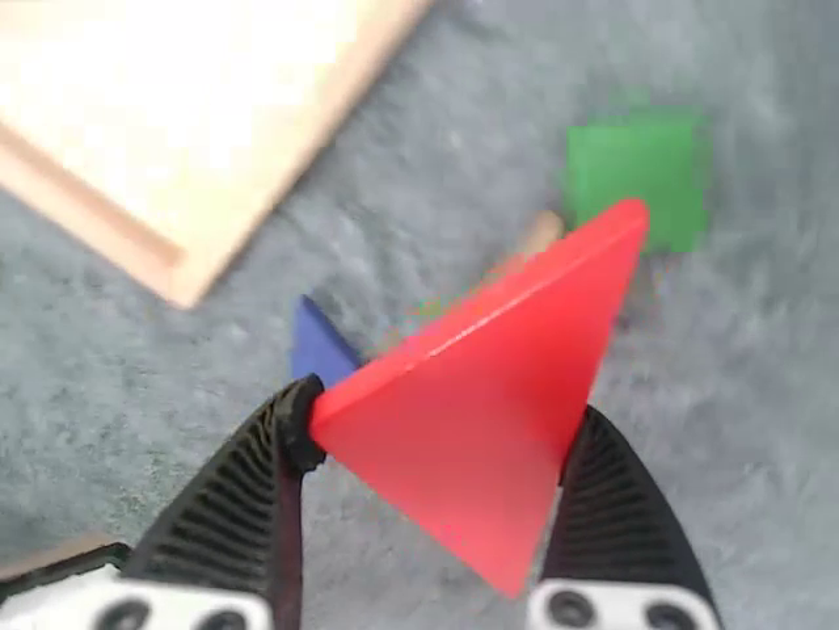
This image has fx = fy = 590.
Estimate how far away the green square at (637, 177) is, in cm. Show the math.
Actual size: about 4.4 cm
Opposite edges: (565, 173), (708, 181)
Apparent size = sqrt((708 - 565)^2 + (181 - 173)^2) = 143 px
Depth = focal length * actual size / apparent size = 590 * 4.4 / 143 = 18.2 cm
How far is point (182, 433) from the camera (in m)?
0.205
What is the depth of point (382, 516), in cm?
22.1
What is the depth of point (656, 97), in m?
0.166
